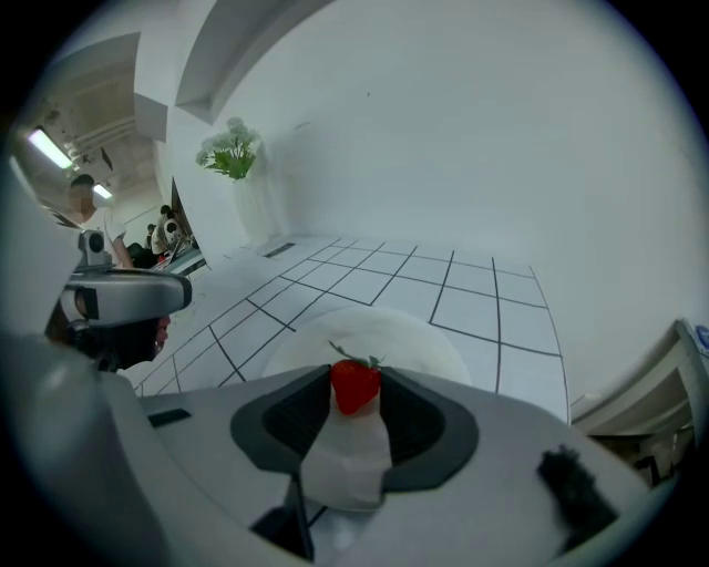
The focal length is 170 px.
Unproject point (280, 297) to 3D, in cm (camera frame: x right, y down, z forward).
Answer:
(-11.1, 1.8, 22.5)

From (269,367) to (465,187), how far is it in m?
0.341

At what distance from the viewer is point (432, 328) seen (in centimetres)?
13.9

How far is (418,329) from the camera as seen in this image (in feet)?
0.466

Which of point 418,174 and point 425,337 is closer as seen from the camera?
point 425,337

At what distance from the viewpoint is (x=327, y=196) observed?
1.176 ft

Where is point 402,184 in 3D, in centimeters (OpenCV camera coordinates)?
(7.6, -17.5, 26.3)

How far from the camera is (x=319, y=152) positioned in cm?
29.9

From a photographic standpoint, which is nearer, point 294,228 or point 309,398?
point 309,398

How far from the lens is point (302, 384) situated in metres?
0.076

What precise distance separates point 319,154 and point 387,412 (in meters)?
0.430

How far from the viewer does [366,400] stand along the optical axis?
99 mm

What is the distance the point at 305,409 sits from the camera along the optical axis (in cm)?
7.4

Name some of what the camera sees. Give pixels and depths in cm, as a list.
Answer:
- round white plate (376, 330): 15.1 cm
- red strawberry (357, 385): 9.8 cm

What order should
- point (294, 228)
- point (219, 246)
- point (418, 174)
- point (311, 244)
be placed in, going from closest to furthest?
point (418, 174), point (311, 244), point (294, 228), point (219, 246)

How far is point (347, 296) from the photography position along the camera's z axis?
207 millimetres

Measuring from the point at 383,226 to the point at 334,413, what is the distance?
0.320m

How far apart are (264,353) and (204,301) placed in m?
0.218
